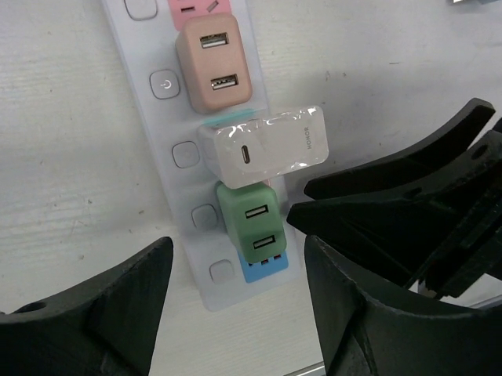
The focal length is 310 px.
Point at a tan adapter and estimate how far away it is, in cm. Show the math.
Location: (213, 63)
Edges: (202, 17), (224, 108)
Apparent span = sqrt((224 - 202)**2 + (108 - 17)**2) = 94 px
True span ~ 4.2 cm
Distance from the camera = focal length * true span / apparent span = 310 * 4.2 / 94 = 13.9 cm
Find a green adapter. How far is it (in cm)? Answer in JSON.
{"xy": [252, 223], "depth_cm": 16.4}
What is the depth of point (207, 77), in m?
0.14
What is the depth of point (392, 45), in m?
0.24
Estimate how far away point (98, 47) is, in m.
0.18
